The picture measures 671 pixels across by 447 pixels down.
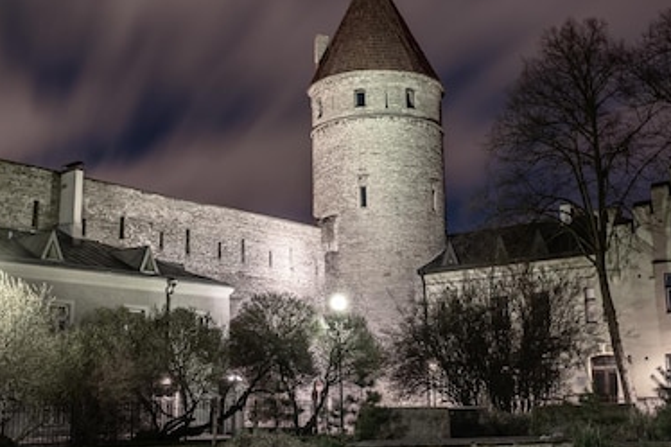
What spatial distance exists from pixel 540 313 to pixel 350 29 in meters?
26.4

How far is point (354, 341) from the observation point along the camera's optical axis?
125 feet

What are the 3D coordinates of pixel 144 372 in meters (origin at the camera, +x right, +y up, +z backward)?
(-5.60, -4.36, -27.53)

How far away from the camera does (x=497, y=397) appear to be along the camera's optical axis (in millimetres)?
26242

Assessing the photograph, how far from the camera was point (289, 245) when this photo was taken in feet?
162

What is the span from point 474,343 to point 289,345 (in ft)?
32.0

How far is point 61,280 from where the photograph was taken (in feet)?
109

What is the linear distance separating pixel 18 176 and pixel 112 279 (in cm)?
854

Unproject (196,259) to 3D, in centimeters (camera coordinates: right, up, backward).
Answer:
(-676, -174, -4561)

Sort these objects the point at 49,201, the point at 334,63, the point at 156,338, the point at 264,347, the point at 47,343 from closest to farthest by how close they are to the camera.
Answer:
the point at 47,343 < the point at 156,338 < the point at 264,347 < the point at 49,201 < the point at 334,63

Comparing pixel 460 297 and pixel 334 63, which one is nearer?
pixel 460 297

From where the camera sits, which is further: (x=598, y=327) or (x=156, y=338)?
(x=598, y=327)

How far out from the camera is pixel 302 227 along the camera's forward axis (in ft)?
164

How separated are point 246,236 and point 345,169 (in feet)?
20.1

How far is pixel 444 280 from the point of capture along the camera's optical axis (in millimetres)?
44130

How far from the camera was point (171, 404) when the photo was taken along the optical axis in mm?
31227

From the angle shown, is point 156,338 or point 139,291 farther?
point 139,291

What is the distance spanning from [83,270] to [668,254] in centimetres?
2148

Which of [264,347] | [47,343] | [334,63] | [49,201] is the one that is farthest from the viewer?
[334,63]

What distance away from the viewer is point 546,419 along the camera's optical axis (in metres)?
15.9

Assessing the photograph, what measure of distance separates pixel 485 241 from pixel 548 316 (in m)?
15.4

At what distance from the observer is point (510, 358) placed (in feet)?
88.3

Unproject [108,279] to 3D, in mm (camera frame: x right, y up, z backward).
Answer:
(-8420, -2062, -34818)
